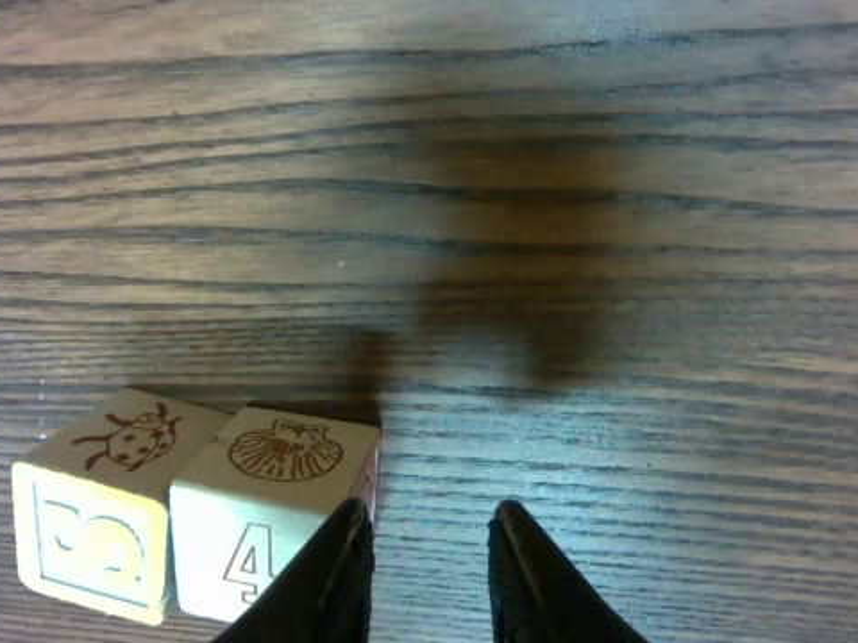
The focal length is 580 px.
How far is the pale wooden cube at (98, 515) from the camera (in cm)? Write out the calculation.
Actual size ≈ 4.1 cm
Endpoints: (72, 600), (137, 392)
Apparent size = sqrt((137 - 72)^2 + (600 - 392)^2) = 218 px
Distance from the camera = focal length * actual size / apparent size = 580 * 4.1 / 218 = 10.9 cm
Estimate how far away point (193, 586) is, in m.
0.103
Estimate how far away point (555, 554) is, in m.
0.072
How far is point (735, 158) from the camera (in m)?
0.094
